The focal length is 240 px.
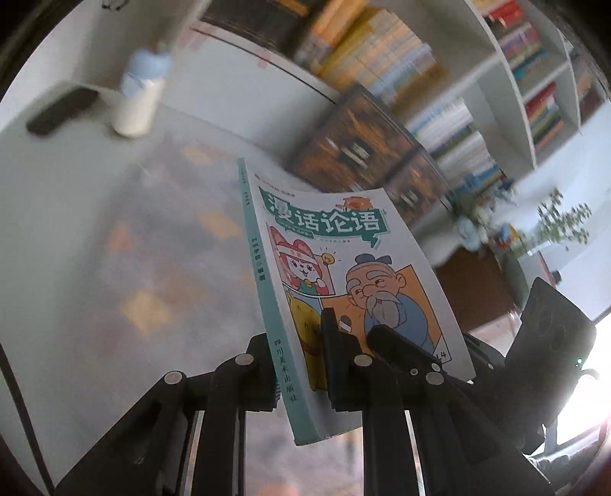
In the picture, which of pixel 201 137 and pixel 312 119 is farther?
pixel 312 119

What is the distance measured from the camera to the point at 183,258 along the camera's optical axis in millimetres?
225

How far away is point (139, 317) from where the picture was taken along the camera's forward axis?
0.547ft

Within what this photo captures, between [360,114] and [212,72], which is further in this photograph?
[360,114]

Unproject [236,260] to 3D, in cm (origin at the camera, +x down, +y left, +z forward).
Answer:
(0.7, 7.7, 26.6)

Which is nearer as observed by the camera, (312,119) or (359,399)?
(359,399)

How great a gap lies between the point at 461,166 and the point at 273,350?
29.07 inches

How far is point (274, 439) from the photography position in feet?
0.59

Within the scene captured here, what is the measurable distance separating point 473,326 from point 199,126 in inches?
36.17

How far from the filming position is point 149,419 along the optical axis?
0.05 meters

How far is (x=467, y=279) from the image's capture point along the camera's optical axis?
661 mm

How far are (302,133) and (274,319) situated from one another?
42.6cm

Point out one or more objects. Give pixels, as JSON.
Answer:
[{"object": "white table", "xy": [96, 229]}, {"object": "teal-spined comic book", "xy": [344, 275]}]

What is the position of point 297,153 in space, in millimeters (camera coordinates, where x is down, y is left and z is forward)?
(-203, 11, 442)

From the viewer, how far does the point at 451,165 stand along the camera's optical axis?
1.822 feet

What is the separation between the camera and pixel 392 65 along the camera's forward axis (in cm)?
33.7

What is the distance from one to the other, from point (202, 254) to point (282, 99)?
320 millimetres

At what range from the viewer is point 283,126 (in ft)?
1.37
